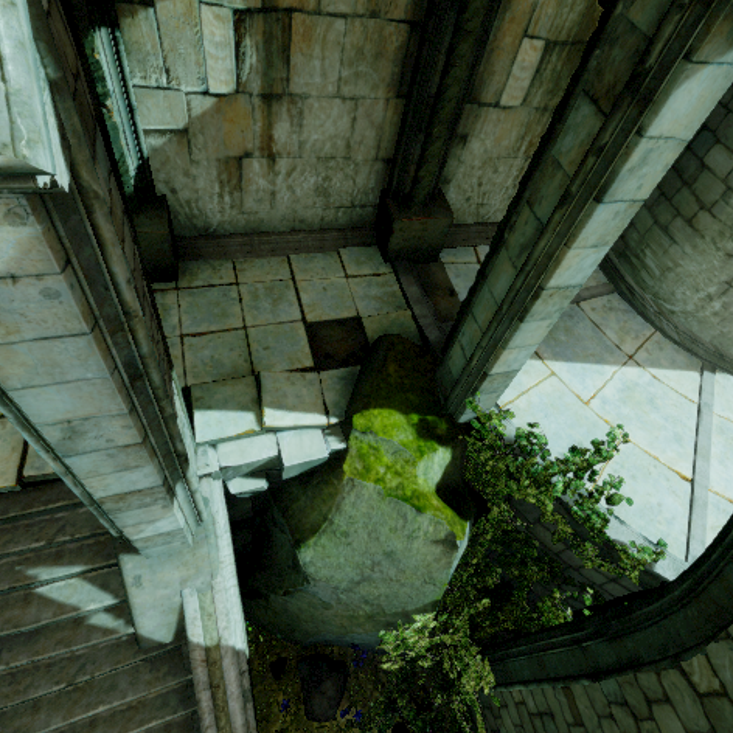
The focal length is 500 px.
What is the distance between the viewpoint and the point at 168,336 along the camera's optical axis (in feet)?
22.2

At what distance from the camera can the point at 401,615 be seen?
23.6 ft

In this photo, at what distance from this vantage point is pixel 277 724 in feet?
25.0

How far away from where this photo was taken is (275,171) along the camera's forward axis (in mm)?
6865

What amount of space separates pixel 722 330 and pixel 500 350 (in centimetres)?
519

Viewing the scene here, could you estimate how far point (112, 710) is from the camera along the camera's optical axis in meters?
6.23

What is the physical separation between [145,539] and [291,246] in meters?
4.55

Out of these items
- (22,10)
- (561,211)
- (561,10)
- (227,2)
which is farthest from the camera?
(561,10)

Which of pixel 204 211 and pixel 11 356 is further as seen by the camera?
pixel 204 211

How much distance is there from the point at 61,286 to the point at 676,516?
23.9ft

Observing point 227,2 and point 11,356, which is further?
point 227,2

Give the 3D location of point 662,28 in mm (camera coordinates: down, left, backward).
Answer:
(-1986, -1738, -2644)

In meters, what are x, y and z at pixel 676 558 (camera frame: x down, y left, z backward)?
(2.41, -3.93, -6.10)

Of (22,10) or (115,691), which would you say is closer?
(22,10)

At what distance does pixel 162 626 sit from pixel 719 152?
9.68 meters

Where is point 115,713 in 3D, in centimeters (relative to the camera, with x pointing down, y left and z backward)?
(391, 280, -622)

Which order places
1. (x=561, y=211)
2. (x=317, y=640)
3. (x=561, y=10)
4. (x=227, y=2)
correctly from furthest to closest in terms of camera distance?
(x=317, y=640) → (x=561, y=10) → (x=227, y=2) → (x=561, y=211)

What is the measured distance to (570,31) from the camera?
6058 mm

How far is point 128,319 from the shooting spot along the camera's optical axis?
9.09 feet

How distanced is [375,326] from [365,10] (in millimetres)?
3904

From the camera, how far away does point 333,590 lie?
7.15 metres

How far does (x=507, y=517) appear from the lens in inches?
286

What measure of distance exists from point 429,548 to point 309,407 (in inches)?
92.4
